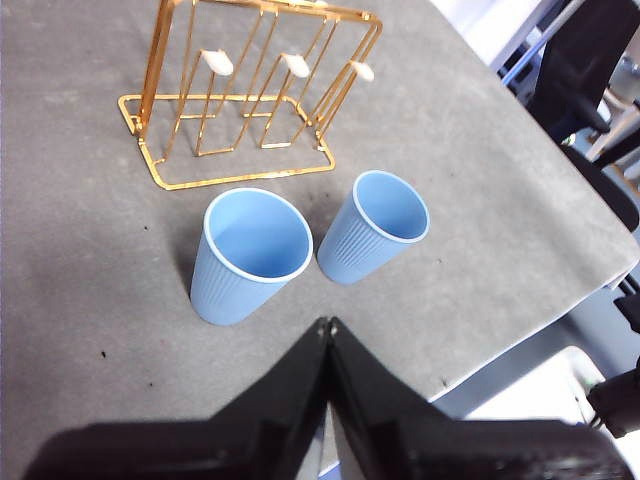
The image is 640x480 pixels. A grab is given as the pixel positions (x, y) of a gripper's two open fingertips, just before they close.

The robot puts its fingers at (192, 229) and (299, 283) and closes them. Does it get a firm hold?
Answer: Yes

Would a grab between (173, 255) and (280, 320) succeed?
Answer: No

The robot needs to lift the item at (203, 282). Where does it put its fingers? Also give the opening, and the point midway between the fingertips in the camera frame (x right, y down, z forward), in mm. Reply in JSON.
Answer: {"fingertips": [[200, 216], [303, 275]], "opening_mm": 90, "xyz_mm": [-58, 4, 350]}

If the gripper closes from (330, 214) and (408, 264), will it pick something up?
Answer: Yes

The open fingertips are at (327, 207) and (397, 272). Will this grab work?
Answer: Yes

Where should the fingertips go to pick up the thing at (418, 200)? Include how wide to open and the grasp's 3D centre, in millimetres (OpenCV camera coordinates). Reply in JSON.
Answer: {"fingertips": [[346, 185], [416, 247]], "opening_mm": 90, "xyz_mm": [52, -24, 435]}

